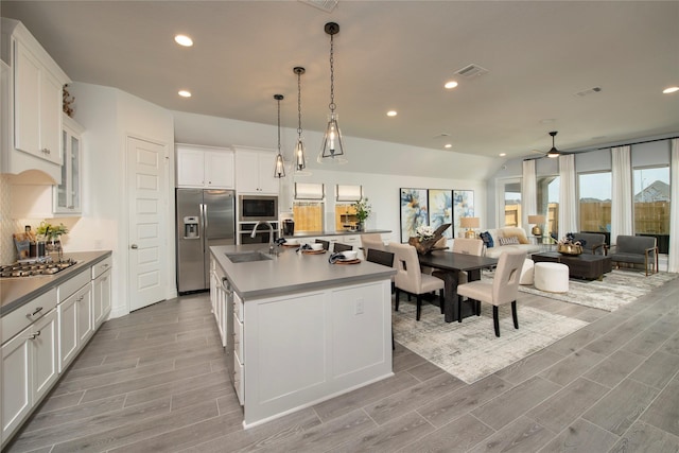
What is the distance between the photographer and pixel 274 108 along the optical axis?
14.3 ft

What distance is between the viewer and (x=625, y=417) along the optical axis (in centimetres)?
193

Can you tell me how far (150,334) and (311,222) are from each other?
398 centimetres

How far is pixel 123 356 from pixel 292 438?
6.75 feet

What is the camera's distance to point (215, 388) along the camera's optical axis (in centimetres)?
228

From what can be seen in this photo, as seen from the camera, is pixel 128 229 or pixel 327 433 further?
pixel 128 229

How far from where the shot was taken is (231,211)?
5.12 meters

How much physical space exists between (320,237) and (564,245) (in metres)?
4.89

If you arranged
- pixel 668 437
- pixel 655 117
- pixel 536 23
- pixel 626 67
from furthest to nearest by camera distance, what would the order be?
pixel 655 117 → pixel 626 67 → pixel 536 23 → pixel 668 437

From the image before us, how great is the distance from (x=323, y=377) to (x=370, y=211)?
5729 millimetres

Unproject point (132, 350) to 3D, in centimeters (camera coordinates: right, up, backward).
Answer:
(-209, -125, -290)

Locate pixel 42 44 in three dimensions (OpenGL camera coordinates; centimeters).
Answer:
(-281, 173, -273)

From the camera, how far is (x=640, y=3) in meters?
2.23

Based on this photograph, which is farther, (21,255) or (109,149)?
(109,149)

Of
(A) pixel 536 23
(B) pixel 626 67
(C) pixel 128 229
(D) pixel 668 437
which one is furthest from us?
(C) pixel 128 229

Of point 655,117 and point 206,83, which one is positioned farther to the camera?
point 655,117

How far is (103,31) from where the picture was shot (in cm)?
254

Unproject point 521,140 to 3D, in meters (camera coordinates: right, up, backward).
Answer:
(4.21, 1.99, -6.68)

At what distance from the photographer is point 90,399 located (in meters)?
2.15

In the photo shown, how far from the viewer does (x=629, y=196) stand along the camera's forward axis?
6723 millimetres

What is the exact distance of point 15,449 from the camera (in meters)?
1.69

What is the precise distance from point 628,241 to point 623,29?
5713 millimetres

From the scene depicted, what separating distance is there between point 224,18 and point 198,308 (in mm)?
3582
